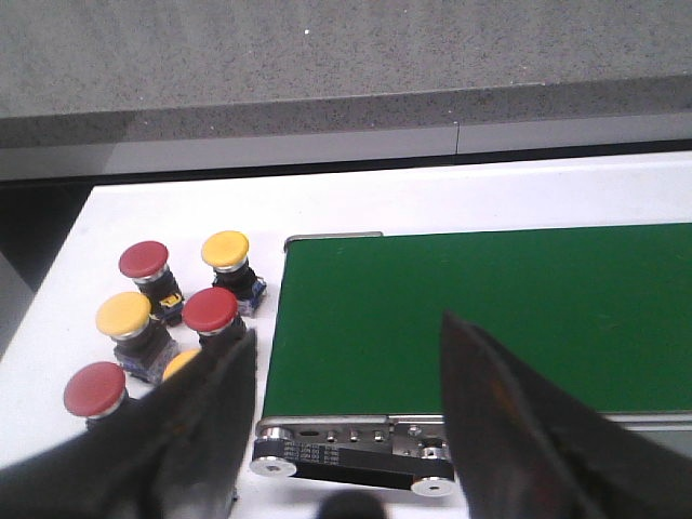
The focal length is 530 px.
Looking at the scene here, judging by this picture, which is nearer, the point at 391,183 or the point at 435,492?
the point at 435,492

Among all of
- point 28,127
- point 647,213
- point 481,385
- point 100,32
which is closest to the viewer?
point 481,385

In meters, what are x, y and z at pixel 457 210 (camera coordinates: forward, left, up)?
(0.532, -0.111, 0.025)

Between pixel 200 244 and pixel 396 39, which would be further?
pixel 396 39

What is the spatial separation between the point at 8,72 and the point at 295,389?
544 mm

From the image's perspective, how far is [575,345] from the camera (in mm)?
341

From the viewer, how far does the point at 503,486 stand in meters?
0.087

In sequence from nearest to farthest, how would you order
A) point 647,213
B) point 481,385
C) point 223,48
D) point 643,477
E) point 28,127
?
point 643,477, point 481,385, point 647,213, point 28,127, point 223,48

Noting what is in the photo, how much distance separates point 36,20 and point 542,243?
2.385 feet

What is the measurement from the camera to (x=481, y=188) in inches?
21.73

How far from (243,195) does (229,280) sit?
0.548 ft

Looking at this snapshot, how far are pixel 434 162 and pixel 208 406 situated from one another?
20.92 inches

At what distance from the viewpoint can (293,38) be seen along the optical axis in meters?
0.621

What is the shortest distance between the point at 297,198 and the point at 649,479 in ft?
1.693

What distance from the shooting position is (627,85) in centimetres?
50.6

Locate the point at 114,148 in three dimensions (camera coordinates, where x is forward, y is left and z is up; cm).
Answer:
(58.2, 25.4, 9.5)

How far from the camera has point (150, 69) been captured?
1.958ft

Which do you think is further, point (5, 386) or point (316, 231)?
point (316, 231)

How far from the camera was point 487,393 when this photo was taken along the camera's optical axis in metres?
0.097

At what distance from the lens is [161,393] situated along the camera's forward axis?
3.34 inches

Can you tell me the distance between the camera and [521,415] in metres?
0.082

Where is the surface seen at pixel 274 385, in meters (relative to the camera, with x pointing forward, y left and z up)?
(0.340, 0.047, -0.096)

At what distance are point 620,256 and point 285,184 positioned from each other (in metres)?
0.339
